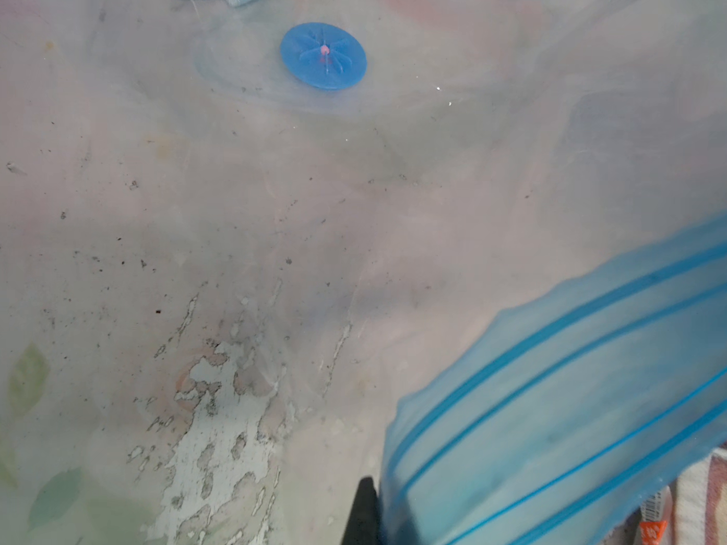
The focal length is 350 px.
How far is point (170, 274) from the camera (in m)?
0.18
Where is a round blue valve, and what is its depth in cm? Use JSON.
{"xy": [323, 55], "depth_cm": 22.6}
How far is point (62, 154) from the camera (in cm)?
18.6
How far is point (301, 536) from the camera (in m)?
0.17
